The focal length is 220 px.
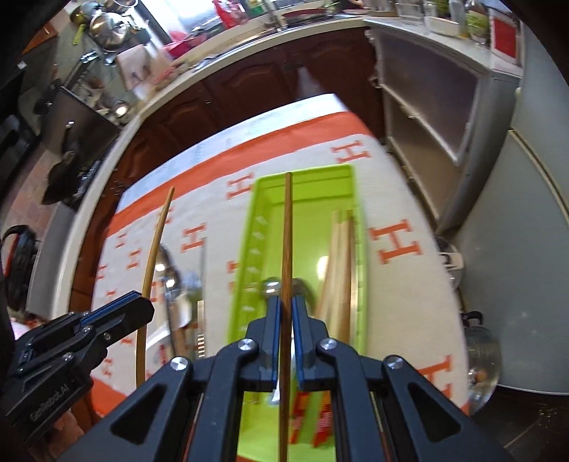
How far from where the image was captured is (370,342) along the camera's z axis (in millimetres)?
177

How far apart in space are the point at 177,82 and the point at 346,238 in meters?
1.059

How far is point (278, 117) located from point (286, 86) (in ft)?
1.808

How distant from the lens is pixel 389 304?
18.6 cm

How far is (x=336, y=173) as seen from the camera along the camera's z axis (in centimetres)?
22.9

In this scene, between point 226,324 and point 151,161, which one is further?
point 151,161

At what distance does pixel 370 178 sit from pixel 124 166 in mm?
870

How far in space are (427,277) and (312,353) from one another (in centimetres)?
17.0

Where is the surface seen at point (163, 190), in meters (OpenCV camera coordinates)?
(-0.274, -0.124, 0.425)

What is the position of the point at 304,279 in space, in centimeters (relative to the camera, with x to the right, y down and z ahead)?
(2.1, 3.6, 22.7)

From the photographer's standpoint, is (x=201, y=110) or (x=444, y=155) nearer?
(x=444, y=155)

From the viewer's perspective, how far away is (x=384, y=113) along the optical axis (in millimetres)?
862

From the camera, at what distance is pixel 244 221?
29.4 centimetres

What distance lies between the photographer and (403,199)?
0.227 m

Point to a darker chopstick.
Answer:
(286, 234)

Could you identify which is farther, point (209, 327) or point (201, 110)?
point (201, 110)

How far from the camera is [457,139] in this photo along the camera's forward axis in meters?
0.399

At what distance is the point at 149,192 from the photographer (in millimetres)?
454
